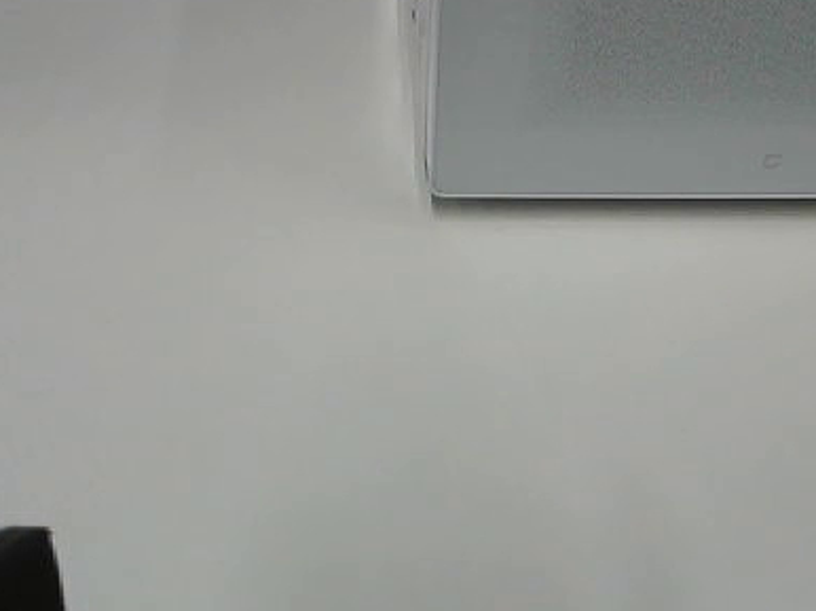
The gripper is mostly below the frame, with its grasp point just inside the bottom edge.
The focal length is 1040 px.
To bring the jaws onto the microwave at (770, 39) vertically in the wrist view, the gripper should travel 2.9 cm up.
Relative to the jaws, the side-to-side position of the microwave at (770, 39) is 12.4 cm to the right.
